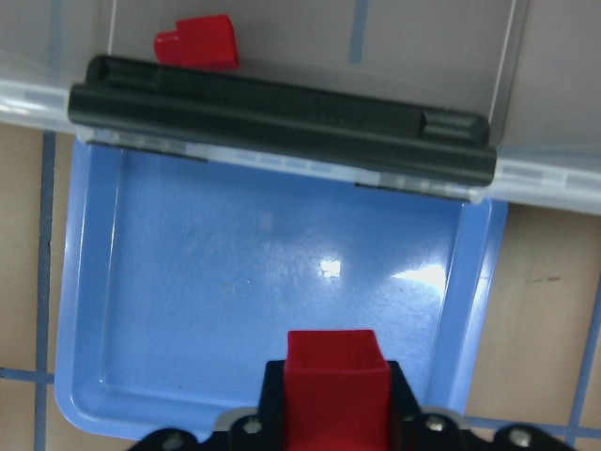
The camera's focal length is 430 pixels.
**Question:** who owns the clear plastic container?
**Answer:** Can't tell who owns it from the photo.

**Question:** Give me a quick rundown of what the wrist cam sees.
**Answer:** An empty-looking blue tray sits on a tan surface marked with blue lines. A clear plastic container with a long black handle-like bar overlaps its top edge, and a small red piece shows inside the container. The gripper, with a red tip and black parts, is at the bottom edge.

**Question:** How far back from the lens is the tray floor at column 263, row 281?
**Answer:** 364 mm.

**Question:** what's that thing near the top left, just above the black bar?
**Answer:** It's a small red block-like piece with a narrower nub on its left end.

